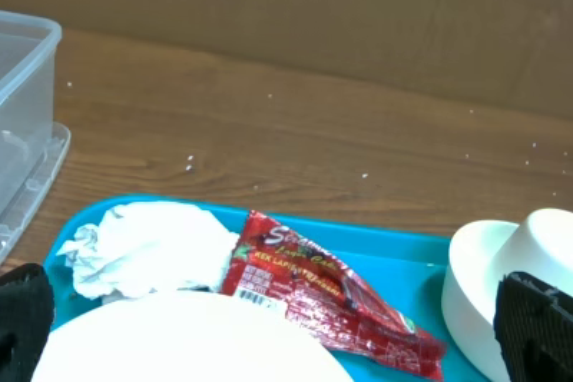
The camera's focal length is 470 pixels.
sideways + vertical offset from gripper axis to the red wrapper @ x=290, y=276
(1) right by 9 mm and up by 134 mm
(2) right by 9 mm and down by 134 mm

2

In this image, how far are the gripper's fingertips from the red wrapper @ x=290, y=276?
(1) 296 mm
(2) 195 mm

2

